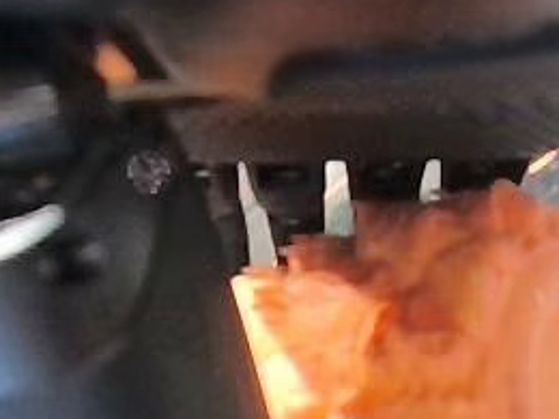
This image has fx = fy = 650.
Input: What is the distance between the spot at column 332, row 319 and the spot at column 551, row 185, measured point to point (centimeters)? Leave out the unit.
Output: 16.8
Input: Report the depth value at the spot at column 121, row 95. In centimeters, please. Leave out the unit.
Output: 5.8
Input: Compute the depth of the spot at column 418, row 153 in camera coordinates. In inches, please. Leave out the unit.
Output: 3.3
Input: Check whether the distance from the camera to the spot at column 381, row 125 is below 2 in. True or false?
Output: False.
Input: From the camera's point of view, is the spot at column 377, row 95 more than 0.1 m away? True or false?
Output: False.
